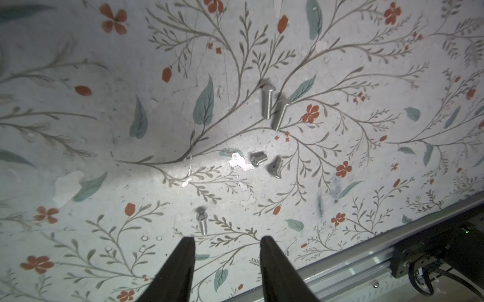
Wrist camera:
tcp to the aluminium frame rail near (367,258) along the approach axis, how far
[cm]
Estimated 8.6 cm.

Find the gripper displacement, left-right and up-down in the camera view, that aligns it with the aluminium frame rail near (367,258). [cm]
Needs 19.3 cm right and 14.7 cm down to point at the aluminium frame rail near (367,258).

